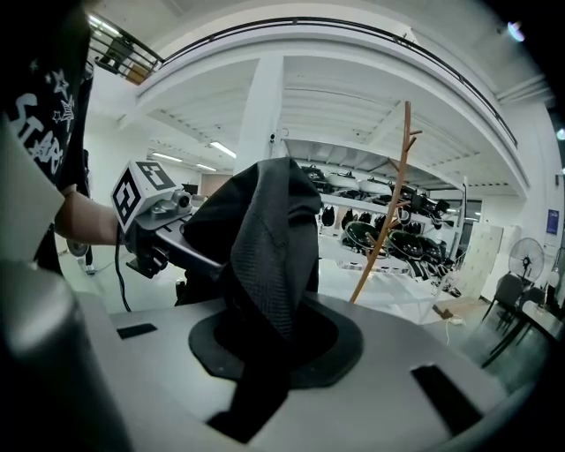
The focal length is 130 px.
the surface at (x=281, y=151) z-depth (cm) = 103.7
camera range to the surface at (x=329, y=176) (cm) = 113.3
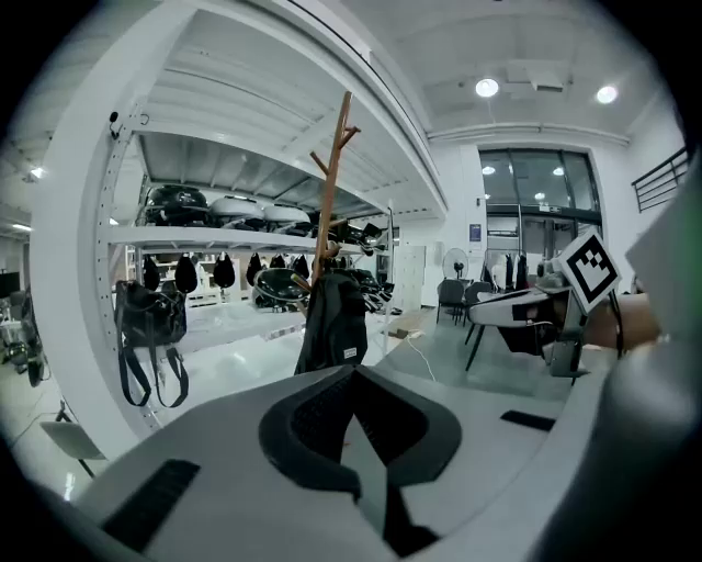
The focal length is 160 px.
the surface at (x=414, y=227) z-depth (cm) = 466.3
camera range to the surface at (x=414, y=217) (cm) = 458.3
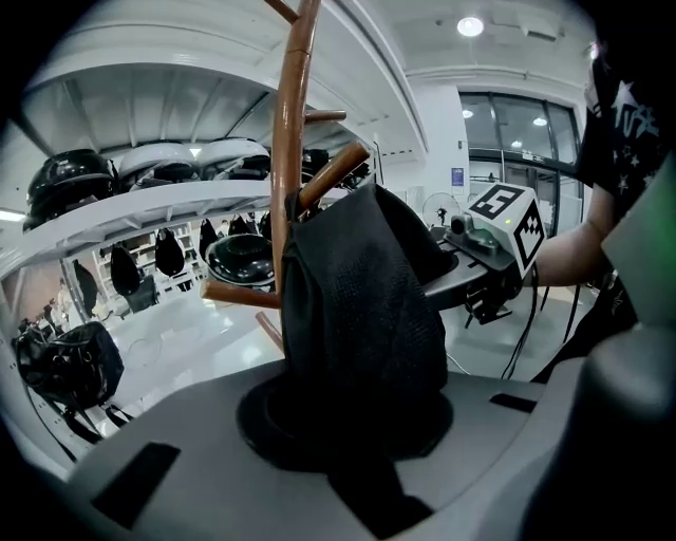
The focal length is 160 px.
the surface at (x=484, y=242) z-depth (cm) = 13.6
camera range to the surface at (x=196, y=200) (cm) = 30.3
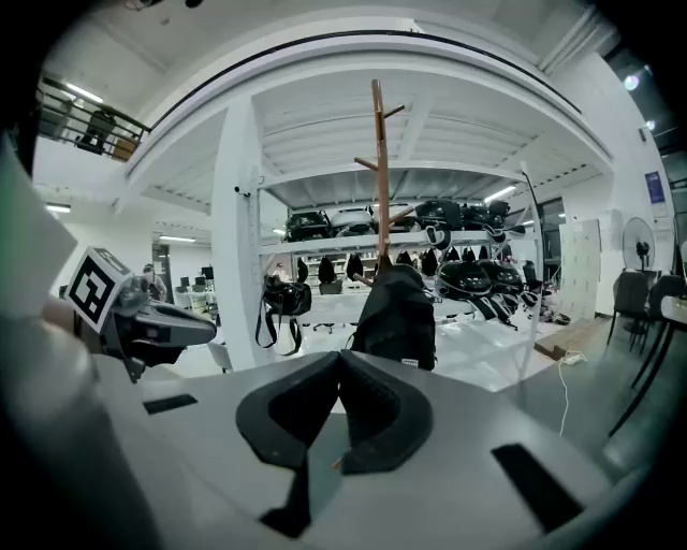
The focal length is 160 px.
the surface at (x=406, y=261) z-depth (cm) = 141.7
camera range to the surface at (x=238, y=358) (cm) = 87.3
